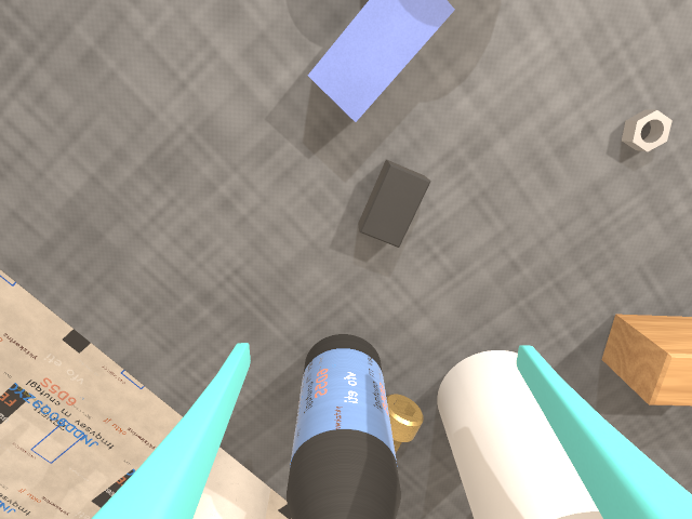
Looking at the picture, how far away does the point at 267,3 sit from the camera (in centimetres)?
17.7

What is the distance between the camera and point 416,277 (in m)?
0.22

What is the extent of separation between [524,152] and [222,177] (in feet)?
0.49

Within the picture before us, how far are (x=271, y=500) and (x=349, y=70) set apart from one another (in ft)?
3.92

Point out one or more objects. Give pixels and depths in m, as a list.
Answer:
- bottle [343, 436]: 0.161 m
- block [393, 203]: 0.190 m
- mug [507, 444]: 0.178 m
- nut [654, 134]: 0.193 m

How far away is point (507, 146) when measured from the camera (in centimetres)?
19.8

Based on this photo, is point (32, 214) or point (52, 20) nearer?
point (52, 20)

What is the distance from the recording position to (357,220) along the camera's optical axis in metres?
0.21

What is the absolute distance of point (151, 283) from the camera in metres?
0.22

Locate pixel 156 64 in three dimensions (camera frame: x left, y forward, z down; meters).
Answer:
(0.086, 0.184, -0.088)

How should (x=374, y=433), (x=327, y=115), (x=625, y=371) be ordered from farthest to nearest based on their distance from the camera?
(x=625, y=371) → (x=327, y=115) → (x=374, y=433)

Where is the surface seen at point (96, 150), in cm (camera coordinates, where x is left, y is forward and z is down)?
(12.0, 19.7, -5.2)

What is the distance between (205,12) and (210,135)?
0.169ft

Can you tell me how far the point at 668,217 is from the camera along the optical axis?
0.695 feet

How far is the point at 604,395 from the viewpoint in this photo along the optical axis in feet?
0.82

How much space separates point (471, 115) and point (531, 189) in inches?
1.93

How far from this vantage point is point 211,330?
23.1 cm

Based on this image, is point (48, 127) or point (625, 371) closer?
point (48, 127)
